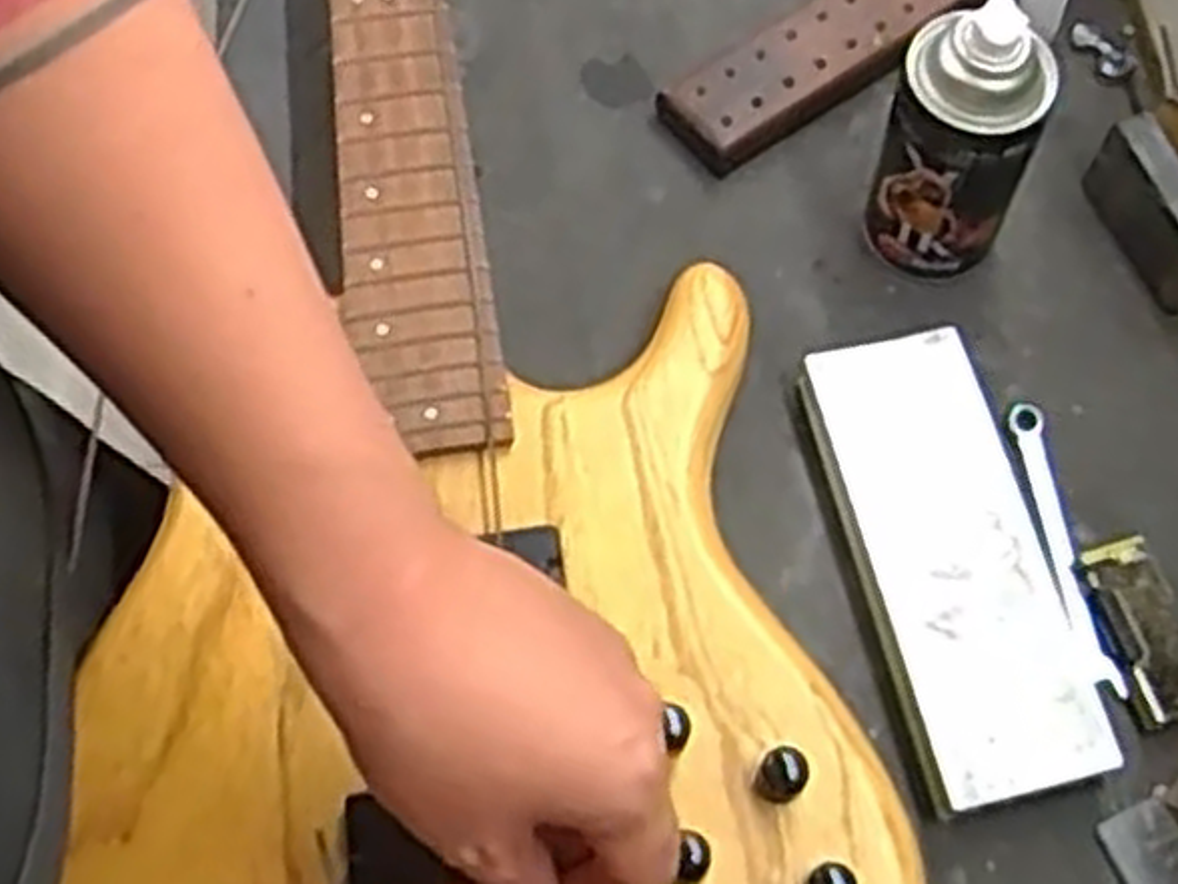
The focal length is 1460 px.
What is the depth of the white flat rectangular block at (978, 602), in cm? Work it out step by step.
Edge pixels: (887, 339), (1037, 796)
Real span ≈ 20.3 cm
Span in the image = sqrt((1037 - 887)^2 + (796 - 339)^2) = 481 px
Distance from the camera = focal length * real span / span in the image = 1460 * 20.3 / 481 = 61.6 cm
